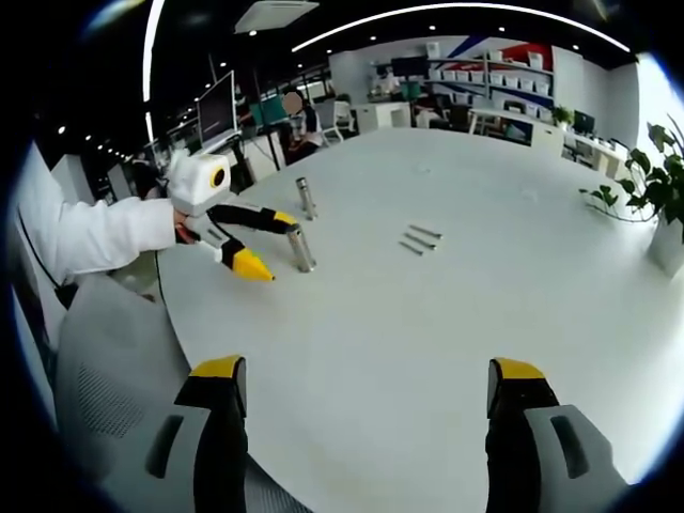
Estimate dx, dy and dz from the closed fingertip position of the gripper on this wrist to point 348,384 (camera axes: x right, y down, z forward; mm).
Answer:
(-9, 44, 51)

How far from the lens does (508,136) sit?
3.271 m

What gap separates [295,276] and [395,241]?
0.145 metres

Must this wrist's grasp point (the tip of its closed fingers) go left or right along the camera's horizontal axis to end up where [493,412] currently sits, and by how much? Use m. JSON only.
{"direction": "right", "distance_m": 0.045}

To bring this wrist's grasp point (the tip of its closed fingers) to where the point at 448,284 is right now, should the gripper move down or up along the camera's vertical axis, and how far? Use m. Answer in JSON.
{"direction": "up", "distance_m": 0.036}

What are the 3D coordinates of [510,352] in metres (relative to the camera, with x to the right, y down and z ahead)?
(0.145, 0.085, 0.164)

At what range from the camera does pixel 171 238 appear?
0.754 ft

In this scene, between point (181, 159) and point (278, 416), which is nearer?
point (278, 416)

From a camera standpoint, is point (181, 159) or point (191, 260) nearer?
point (181, 159)

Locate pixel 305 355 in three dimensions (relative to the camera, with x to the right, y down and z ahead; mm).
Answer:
(-48, 91, 203)

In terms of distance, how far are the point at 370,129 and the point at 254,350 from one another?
11.994 ft

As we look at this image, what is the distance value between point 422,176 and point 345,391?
0.453 m

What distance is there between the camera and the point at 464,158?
21.55 inches

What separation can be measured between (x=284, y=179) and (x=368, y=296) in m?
0.510

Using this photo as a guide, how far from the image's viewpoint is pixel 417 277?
10.10 inches

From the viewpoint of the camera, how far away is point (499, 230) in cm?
29.4

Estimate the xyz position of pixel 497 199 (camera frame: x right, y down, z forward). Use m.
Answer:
(0.273, -0.119, 0.363)

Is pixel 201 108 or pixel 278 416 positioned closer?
pixel 278 416

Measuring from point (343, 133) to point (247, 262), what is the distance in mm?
3669

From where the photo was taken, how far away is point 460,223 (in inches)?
12.61

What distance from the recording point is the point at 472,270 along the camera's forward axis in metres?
0.248

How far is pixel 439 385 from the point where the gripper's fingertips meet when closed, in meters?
0.087

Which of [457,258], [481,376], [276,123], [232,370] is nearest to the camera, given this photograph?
[232,370]

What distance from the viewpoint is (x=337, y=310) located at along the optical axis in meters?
0.240

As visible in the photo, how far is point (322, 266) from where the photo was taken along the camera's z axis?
29.7cm

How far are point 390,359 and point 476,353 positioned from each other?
0.262 feet

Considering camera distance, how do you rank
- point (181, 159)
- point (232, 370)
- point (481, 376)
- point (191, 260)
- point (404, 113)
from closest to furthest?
point (232, 370)
point (481, 376)
point (181, 159)
point (191, 260)
point (404, 113)
